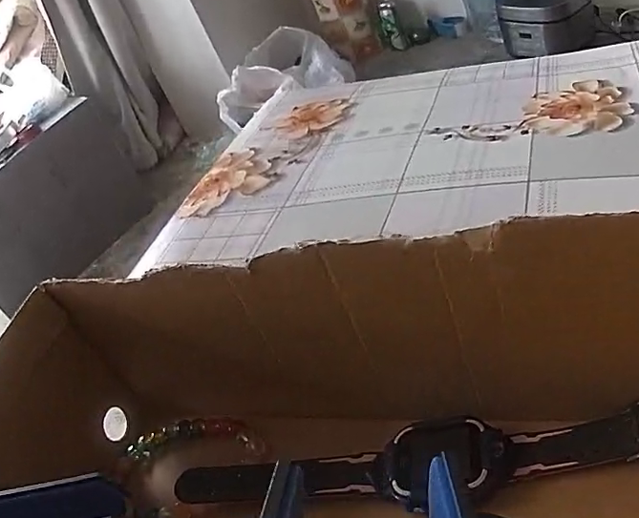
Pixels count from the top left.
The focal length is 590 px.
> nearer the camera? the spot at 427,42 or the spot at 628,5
the spot at 628,5
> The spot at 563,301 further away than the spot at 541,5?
no
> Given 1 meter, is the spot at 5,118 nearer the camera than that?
no
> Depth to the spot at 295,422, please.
approximately 0.30 meters
